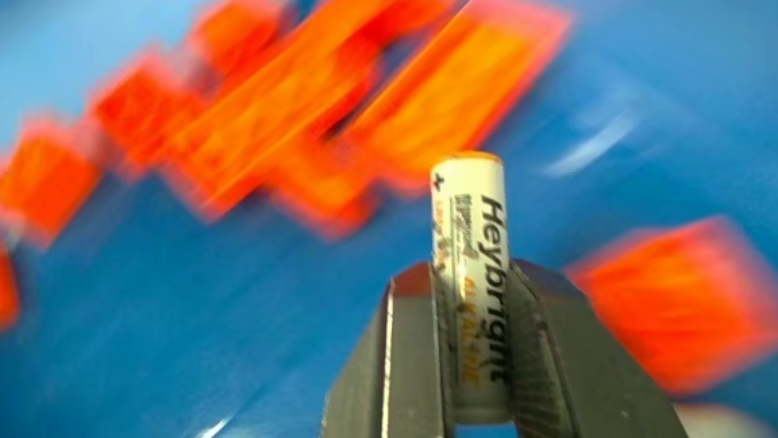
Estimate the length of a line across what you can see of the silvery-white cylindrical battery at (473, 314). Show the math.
True span ~ 4.8 cm
Edges: (467, 152), (477, 422)
Span in the image = sqrt((477 - 467)**2 + (422 - 152)**2) = 270 px
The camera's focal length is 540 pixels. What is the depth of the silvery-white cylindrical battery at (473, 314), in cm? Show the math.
Distance = focal length * true span / span in the image = 540 * 4.8 / 270 = 9.6 cm
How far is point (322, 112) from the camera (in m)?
0.165
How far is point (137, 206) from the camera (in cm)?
16.9
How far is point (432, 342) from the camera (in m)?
0.070
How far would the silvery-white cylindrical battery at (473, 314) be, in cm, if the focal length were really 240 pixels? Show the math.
Distance = focal length * true span / span in the image = 240 * 4.8 / 270 = 4.3 cm
